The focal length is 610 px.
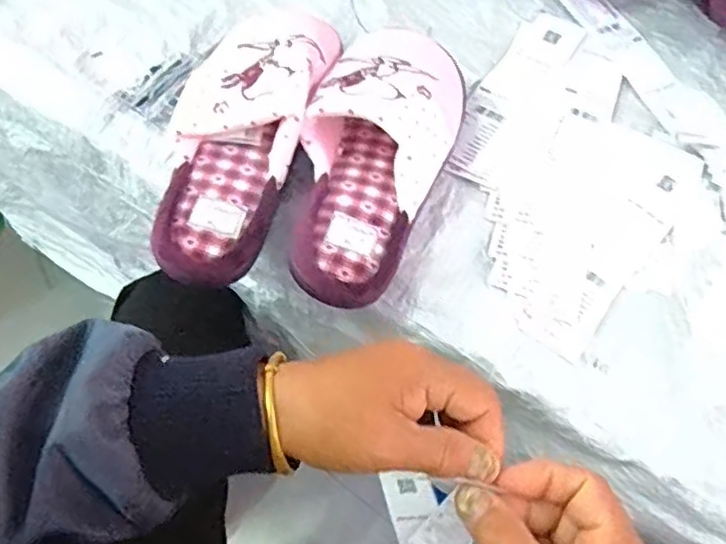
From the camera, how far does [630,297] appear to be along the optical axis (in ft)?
1.422

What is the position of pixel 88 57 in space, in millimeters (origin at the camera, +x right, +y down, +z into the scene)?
(-227, -177, 506)

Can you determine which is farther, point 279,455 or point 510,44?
point 510,44

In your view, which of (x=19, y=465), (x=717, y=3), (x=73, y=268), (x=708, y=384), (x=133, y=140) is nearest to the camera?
(x=19, y=465)

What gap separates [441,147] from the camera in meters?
0.444

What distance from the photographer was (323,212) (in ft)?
1.371

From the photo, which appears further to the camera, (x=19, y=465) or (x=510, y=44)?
(x=510, y=44)

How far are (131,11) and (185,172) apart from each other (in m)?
0.200

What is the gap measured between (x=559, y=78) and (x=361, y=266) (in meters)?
0.261

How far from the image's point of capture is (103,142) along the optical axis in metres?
0.481

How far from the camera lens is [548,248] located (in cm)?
44.6

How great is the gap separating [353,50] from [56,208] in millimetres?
336

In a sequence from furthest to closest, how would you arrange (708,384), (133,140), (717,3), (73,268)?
(73,268), (717,3), (133,140), (708,384)

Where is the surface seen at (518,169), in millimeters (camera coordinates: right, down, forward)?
(121, -80, 478)

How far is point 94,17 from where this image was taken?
0.521 metres

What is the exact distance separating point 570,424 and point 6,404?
1.068ft

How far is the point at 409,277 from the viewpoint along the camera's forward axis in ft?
1.418

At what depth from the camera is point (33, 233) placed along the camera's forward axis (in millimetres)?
769

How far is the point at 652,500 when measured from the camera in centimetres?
40.5

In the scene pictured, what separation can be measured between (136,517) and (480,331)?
23.9 centimetres

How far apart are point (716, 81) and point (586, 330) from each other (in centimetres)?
28.3

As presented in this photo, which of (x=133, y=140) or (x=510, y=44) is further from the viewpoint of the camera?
(x=510, y=44)

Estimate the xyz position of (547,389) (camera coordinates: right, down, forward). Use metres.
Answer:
(0.122, 0.078, 0.406)
